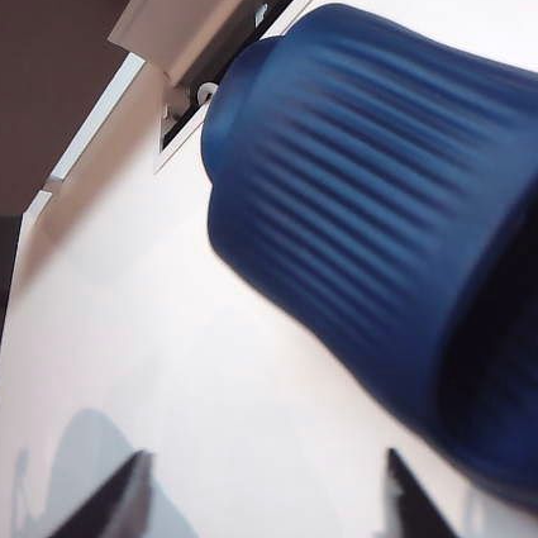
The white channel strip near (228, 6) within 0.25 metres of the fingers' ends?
no
